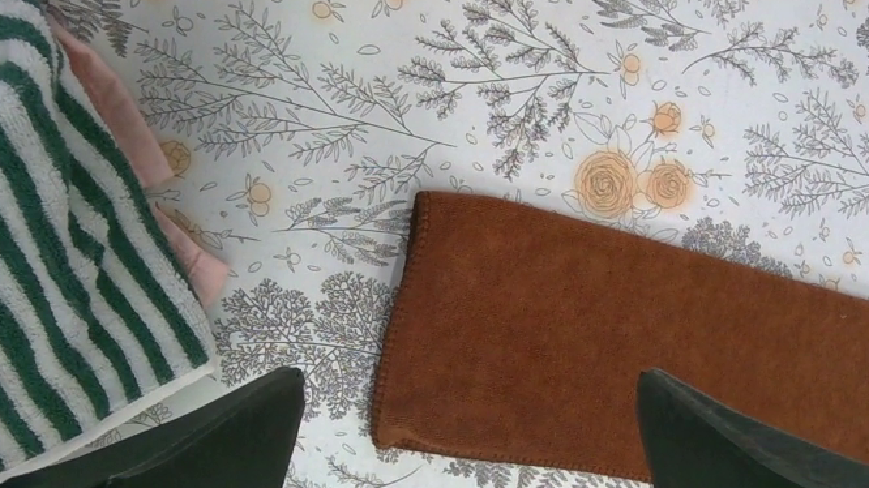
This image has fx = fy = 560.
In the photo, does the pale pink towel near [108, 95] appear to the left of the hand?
yep
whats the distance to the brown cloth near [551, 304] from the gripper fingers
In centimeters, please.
17.8 centimeters
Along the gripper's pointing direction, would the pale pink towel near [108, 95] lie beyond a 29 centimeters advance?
nope
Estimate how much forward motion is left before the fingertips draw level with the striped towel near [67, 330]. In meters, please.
0.065 meters
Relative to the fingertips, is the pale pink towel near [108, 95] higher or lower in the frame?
higher
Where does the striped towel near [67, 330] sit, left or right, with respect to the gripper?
left
